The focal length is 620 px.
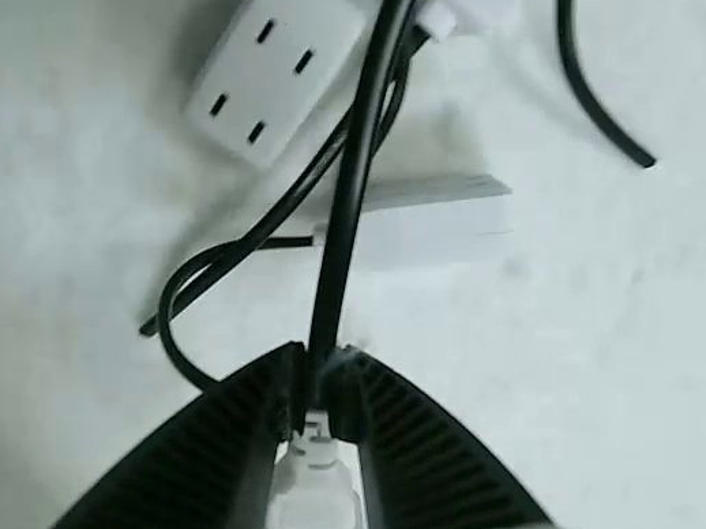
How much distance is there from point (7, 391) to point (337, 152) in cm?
13.6

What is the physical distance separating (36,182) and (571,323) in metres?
0.18

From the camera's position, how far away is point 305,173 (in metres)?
0.17

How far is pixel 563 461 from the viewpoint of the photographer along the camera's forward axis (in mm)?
232

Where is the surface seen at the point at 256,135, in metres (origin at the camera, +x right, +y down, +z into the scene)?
(-0.028, -0.037, 0.180)

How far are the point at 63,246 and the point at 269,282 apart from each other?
64 mm

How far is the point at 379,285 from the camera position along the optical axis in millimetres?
204

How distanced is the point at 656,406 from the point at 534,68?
130 millimetres

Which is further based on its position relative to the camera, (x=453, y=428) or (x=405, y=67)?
(x=405, y=67)

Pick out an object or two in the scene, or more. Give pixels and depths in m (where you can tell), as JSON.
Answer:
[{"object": "white outlet socket", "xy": [269, 62], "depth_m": 0.171}, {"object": "white two-prong plug", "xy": [314, 502]}]

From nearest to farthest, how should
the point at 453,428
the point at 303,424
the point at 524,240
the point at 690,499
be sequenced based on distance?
the point at 453,428
the point at 303,424
the point at 524,240
the point at 690,499

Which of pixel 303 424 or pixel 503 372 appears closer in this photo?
pixel 303 424

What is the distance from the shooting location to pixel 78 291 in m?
0.20

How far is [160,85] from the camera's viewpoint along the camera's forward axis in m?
0.18

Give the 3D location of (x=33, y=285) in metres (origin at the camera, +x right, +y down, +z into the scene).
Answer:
(-0.101, 0.007, 0.193)

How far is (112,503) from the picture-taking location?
0.09 meters

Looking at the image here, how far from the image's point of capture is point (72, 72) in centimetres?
17.5

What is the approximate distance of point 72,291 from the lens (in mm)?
195
